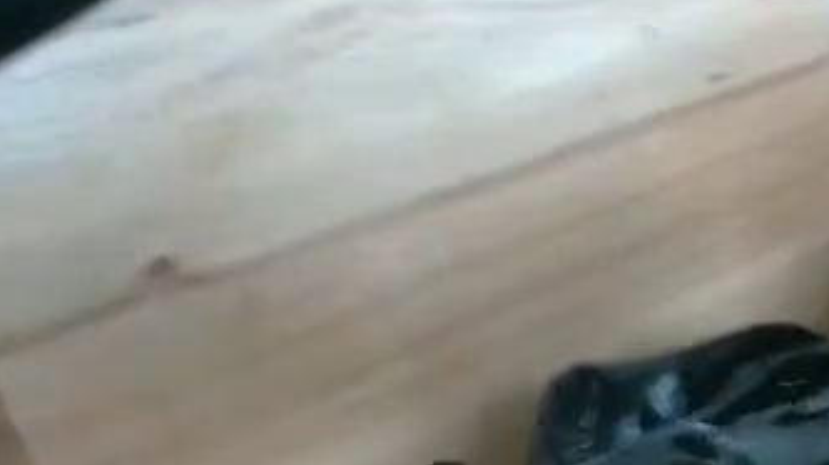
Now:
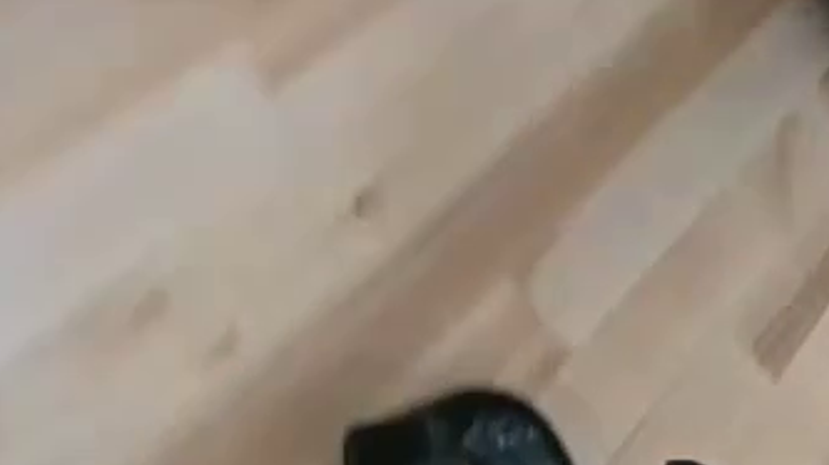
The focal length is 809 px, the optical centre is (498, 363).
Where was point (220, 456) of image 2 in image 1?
[733, 136]
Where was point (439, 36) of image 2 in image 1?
out of view
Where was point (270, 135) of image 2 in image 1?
out of view
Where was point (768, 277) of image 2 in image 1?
out of view
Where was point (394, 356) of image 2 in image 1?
out of view
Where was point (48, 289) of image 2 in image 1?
out of view
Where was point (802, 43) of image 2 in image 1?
out of view
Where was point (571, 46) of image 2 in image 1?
out of view
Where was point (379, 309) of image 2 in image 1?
out of view
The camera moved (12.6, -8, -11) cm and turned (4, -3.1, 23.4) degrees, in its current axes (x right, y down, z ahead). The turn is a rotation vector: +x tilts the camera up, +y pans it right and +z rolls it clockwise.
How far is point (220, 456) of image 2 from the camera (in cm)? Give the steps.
Match in image 1: (733, 136)
Lens distortion: small
Without the rotation = (733, 136) rotated by (-4, 3.1, -23.4) degrees = (676, 109)
Parallax in x = 676 - 220 = 456 px
Pixels from centre = 676 - 498 = 178 px
Depth = (focal length · move right - pixels from centre · move ahead) / parallax = (809 · 12.6 - 178 · (-11)) / 456 = (10193.4 - (-1958)) / 456 = 12151.4 / 456 = 26.6 cm
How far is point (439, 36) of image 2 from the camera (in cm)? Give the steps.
Match in image 1: out of view, so can't triangulate
Depth by eye ≈ 32.7 cm
